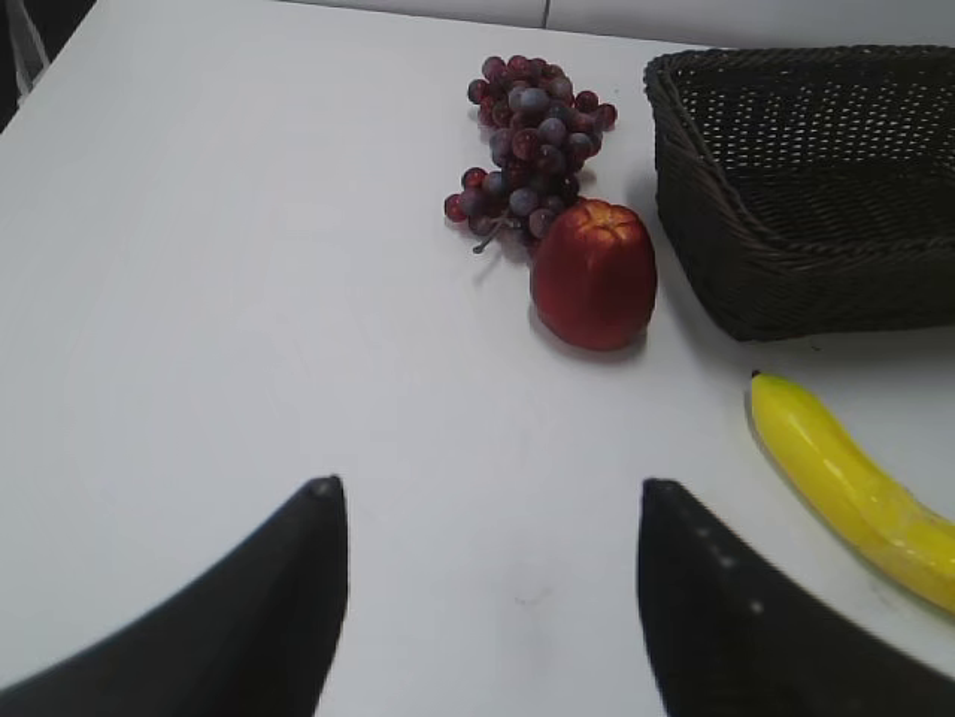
> What depth does the camera see the apple at? Use centimeters.
40.2
> Need to know: does aligning with the apple require a leftward move of the jaws? Return a boolean.
False
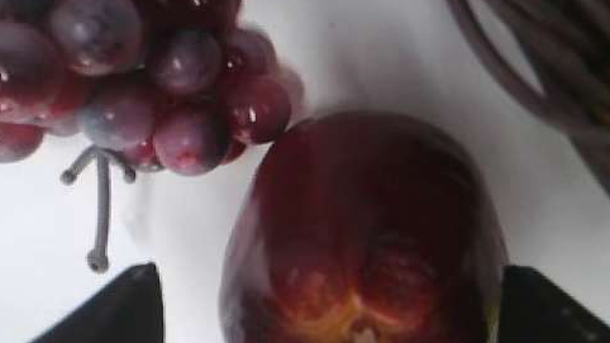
> What depth does the camera see the apple at pixel x=362, y=271 at? Use centimeters.
10.8
